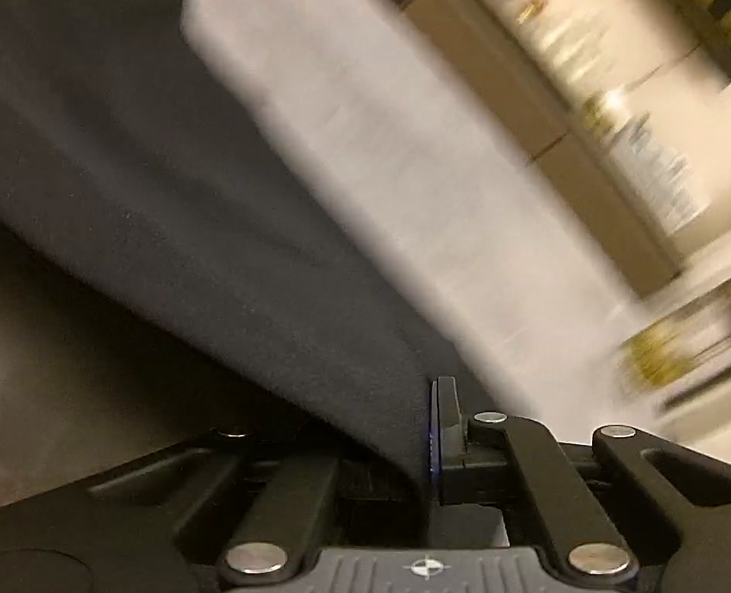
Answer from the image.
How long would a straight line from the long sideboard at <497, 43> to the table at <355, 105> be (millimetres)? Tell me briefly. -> Around 1215 mm, point to point.
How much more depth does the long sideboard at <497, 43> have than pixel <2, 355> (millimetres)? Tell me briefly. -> About 1280 mm.
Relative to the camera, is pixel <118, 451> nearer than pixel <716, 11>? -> yes
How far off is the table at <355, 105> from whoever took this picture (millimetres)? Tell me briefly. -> Close to 414 mm.
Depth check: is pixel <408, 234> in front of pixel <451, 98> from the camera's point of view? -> yes
